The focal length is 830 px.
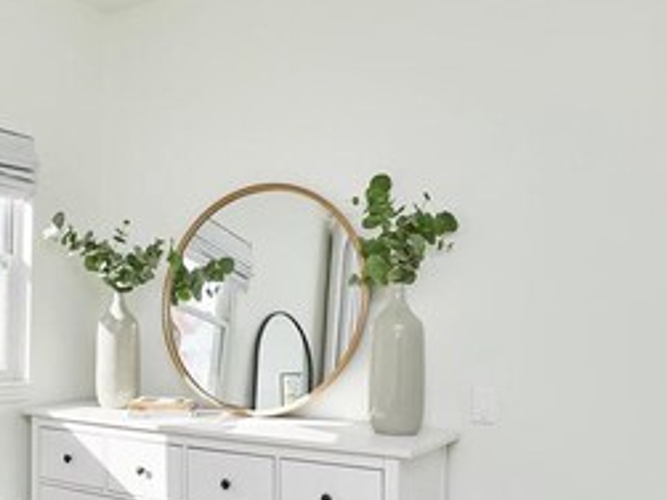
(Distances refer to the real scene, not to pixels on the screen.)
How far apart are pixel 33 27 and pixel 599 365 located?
2.37m

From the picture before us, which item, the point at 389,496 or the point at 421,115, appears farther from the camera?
the point at 421,115

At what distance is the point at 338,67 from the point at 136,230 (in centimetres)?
104

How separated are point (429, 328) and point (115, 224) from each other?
1.42 meters

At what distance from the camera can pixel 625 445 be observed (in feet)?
8.32

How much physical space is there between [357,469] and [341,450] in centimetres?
7

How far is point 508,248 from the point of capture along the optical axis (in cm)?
273

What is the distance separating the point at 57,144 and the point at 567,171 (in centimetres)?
190

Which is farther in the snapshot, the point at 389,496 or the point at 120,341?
the point at 120,341

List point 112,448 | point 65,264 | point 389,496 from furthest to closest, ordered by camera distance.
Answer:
point 65,264
point 112,448
point 389,496

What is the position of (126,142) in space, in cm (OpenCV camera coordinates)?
(-88, -46, 347)

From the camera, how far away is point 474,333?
274 centimetres

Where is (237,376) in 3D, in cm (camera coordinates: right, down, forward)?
(-36, 47, 305)

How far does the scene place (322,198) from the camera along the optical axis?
3.02m

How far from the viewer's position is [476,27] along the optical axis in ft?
9.35

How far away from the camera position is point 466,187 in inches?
110

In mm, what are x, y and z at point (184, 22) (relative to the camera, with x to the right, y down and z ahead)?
(-613, -910, 3395)

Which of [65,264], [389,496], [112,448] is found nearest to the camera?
[389,496]

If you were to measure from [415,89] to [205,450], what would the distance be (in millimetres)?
1376

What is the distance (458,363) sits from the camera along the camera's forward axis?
9.04 ft

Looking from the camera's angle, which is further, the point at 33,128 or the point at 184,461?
the point at 33,128

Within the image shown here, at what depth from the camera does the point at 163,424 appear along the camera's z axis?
8.76 feet

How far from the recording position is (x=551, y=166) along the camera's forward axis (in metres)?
2.70
